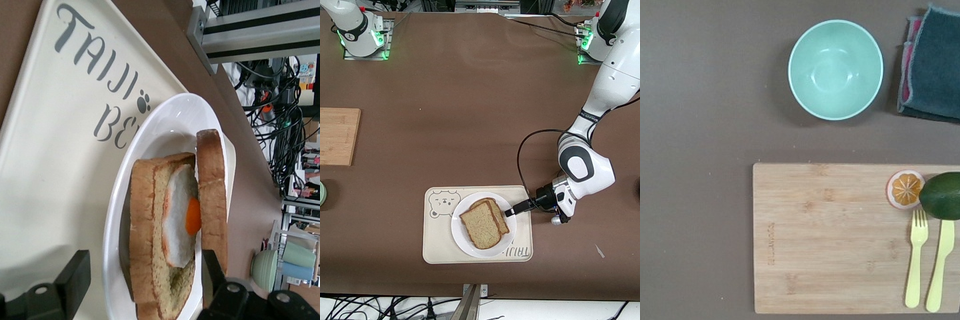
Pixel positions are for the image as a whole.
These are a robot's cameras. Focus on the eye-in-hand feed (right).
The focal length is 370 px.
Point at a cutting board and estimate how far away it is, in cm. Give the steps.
Location: (840, 239)
Edges: (865, 165), (865, 313)
Size in the image = 313 - 165 = 148 px
Physical size: about 23.7 cm
Distance = focal length * physical size / size in the image = 370 * 23.7 / 148 = 59.2 cm
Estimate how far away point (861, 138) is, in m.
0.53
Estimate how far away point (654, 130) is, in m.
0.53
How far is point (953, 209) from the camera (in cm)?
48.6
